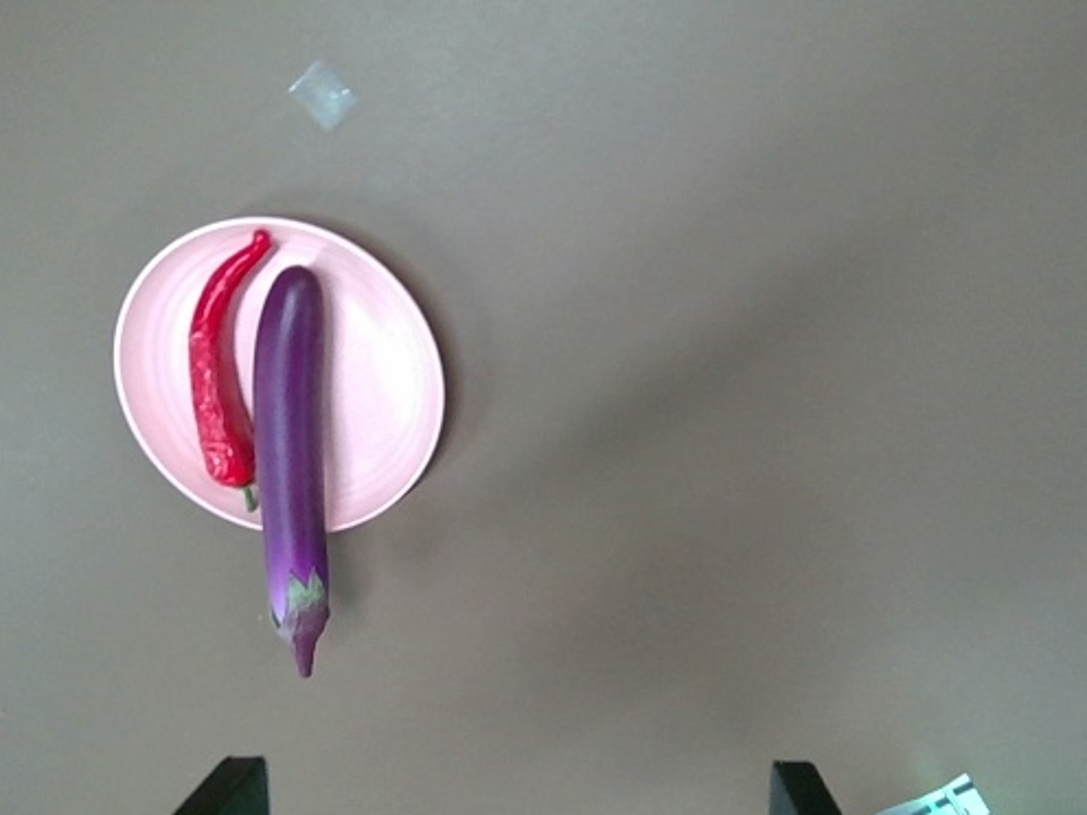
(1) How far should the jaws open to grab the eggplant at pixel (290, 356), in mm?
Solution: 36 millimeters
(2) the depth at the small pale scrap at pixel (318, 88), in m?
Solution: 0.474 meters
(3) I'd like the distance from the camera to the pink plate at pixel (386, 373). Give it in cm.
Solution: 52.8 centimeters
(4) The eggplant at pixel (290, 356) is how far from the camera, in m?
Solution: 0.483 meters
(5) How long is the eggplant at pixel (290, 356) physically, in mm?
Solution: 227 millimeters
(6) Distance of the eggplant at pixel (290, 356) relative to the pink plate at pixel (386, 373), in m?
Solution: 0.064 meters
